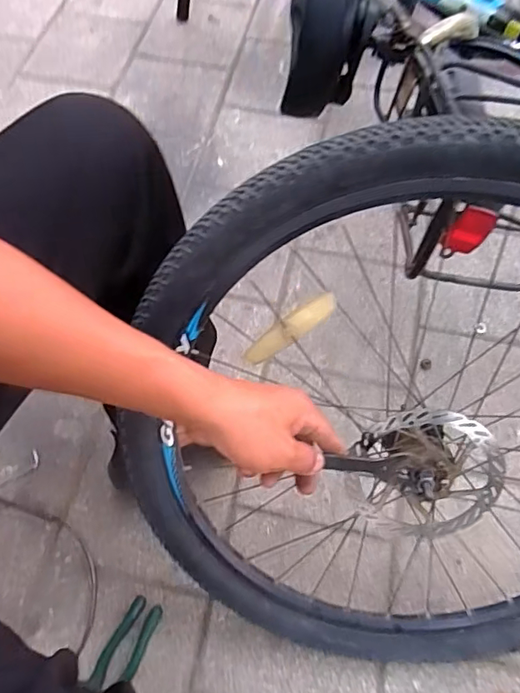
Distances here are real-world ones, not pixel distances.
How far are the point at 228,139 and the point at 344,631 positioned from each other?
961 millimetres

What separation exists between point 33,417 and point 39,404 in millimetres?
23

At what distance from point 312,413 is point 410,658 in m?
0.446

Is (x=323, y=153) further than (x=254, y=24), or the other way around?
(x=254, y=24)

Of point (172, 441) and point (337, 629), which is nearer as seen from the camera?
point (172, 441)

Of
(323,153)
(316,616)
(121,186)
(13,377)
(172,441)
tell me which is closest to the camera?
(13,377)

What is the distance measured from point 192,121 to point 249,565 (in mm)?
946

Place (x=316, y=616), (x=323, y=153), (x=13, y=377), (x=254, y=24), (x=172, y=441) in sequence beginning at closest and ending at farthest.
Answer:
(x=13, y=377), (x=323, y=153), (x=172, y=441), (x=316, y=616), (x=254, y=24)

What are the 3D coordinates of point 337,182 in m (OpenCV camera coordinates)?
(0.065, -0.139, 0.440)

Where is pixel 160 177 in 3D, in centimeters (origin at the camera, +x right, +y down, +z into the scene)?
(-9.9, -16.7, 51.8)

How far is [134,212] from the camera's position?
53.5 centimetres

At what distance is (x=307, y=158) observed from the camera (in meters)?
0.441

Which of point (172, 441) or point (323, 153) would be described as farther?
point (172, 441)

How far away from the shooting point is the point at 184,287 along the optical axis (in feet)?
1.643

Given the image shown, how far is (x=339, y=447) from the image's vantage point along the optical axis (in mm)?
477

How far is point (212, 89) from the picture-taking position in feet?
3.982

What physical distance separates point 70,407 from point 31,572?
9.86 inches

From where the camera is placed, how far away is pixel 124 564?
29.96 inches

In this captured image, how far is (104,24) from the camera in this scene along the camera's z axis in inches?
52.64

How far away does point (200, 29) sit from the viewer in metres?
1.312

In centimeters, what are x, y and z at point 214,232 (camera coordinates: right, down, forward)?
(-4.1, -10.3, 47.1)

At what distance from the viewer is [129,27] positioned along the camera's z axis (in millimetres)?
1323

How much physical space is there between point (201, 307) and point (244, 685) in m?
0.521
